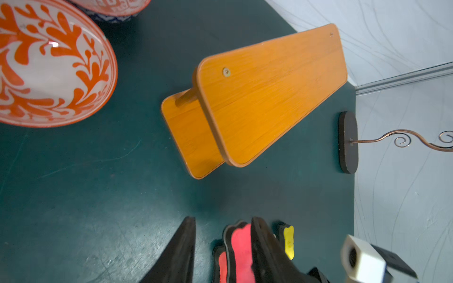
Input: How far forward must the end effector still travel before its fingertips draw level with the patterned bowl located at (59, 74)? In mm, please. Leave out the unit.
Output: 123
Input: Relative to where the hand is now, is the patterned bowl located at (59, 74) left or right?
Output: left
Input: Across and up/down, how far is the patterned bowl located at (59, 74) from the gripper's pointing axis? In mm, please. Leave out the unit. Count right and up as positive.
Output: -182, 67
